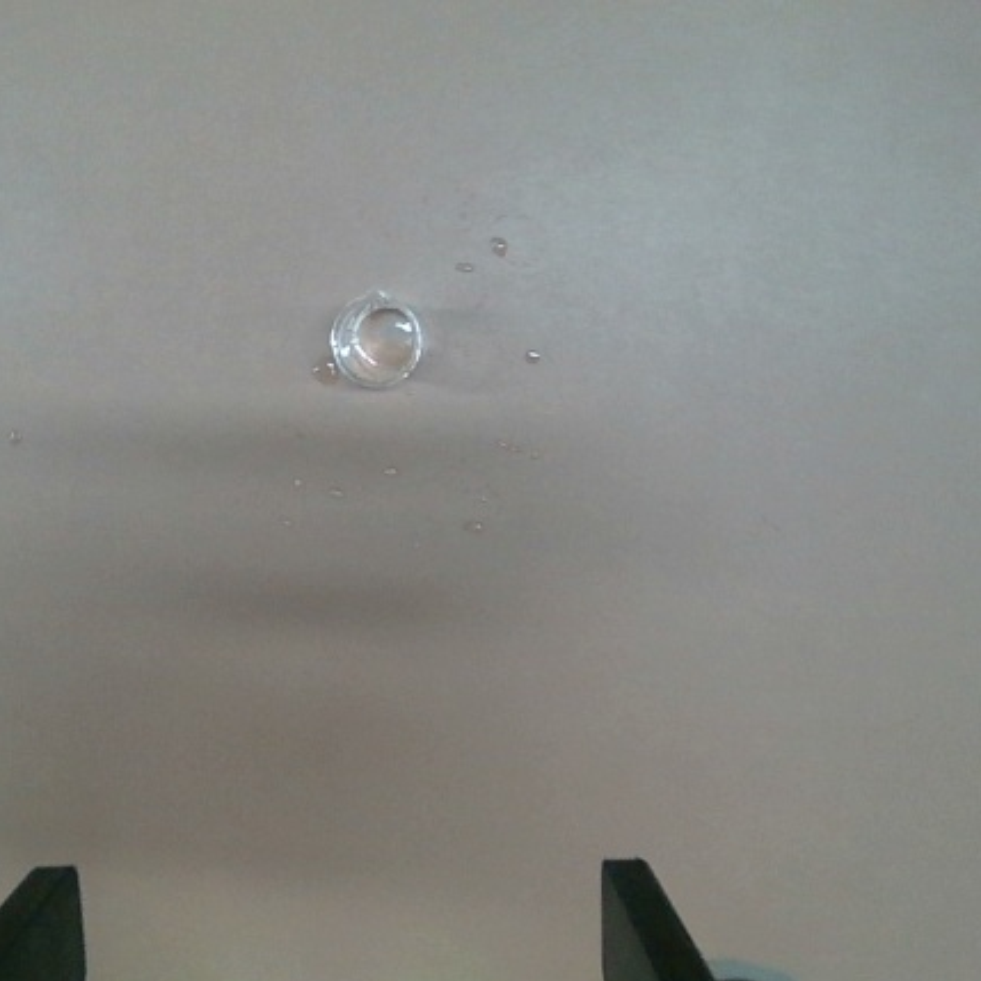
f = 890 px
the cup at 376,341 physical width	2.3 inches
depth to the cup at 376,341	21.6 inches
